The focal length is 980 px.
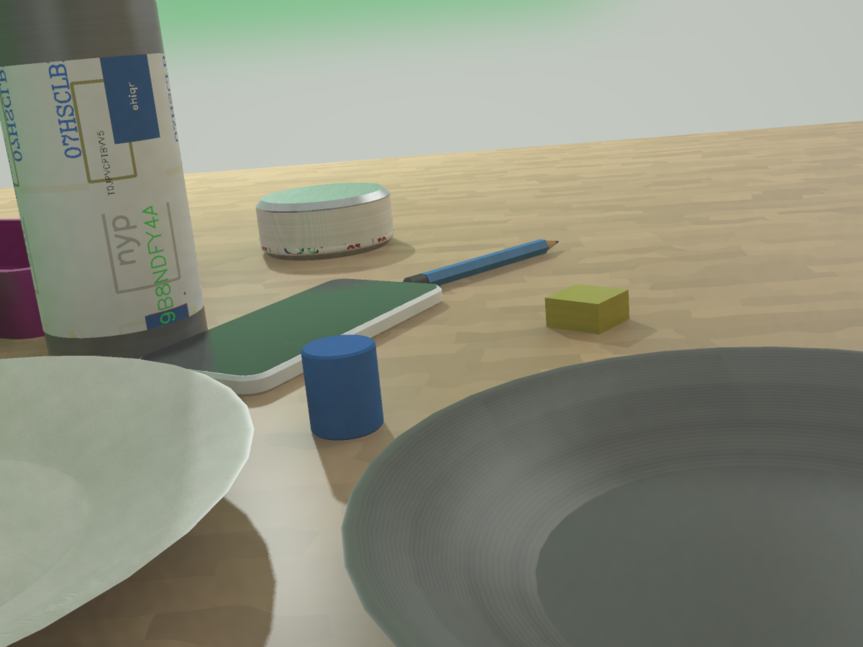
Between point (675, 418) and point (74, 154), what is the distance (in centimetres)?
25.3

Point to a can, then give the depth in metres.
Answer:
(325,221), 0.579 metres

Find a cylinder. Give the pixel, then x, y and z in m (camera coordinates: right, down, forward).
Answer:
(342, 387), at (-0.028, 0.020, 0.308)

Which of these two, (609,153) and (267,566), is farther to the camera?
(609,153)

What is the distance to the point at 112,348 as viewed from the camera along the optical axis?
0.41 metres

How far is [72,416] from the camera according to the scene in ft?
1.06

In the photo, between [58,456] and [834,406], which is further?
[58,456]

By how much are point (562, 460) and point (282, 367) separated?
0.14m

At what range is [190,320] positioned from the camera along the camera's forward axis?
0.42 metres

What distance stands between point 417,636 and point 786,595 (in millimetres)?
84

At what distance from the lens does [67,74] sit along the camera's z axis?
375 mm

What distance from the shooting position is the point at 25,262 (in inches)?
24.99

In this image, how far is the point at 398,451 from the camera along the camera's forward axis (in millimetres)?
241

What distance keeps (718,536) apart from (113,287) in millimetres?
269

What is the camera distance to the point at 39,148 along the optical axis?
0.38 m

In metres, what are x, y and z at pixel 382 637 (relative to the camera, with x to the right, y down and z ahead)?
(-0.010, 0.067, 0.207)

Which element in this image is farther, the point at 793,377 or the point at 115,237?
the point at 115,237

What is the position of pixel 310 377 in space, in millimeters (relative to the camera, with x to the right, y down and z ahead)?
(-39, 17, 311)

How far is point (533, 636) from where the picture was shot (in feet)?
0.63
